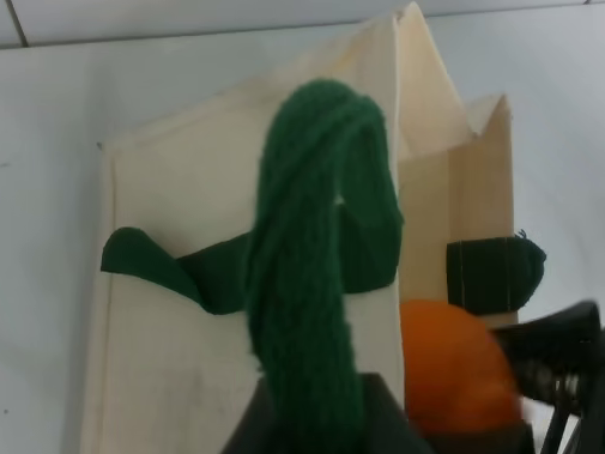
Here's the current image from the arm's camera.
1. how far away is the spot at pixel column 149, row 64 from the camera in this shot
The depth is 485 millimeters.
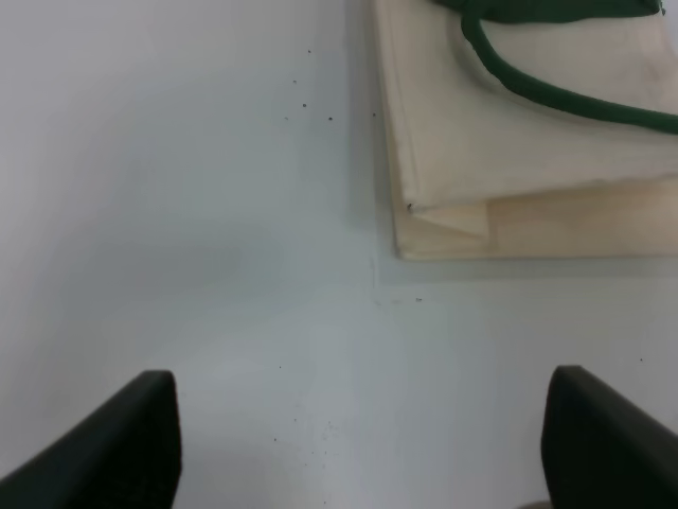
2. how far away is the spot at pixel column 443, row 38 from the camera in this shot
The depth is 471 millimeters.
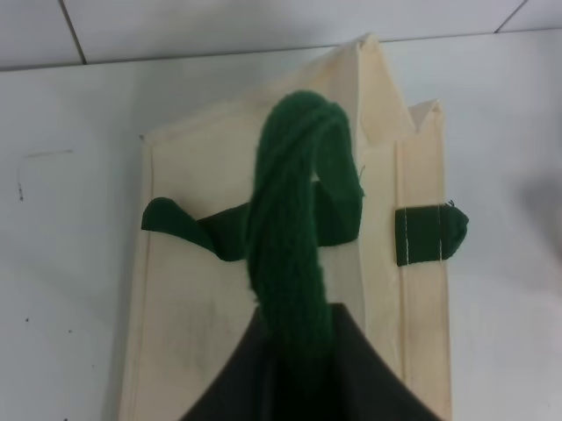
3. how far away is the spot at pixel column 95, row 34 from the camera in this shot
The depth is 436 millimeters.
